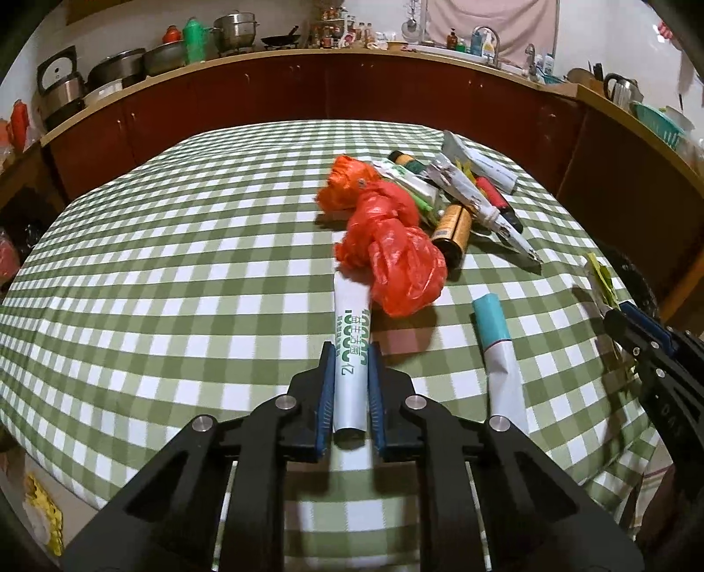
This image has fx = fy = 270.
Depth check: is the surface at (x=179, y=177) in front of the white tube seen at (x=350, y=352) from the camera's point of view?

No

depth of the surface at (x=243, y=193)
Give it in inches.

Around 9.3in

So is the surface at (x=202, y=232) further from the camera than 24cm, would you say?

No

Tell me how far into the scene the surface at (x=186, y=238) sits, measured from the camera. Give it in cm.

Around 19.0cm

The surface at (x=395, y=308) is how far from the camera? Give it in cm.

Around 11.3cm

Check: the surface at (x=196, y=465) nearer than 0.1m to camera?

Yes

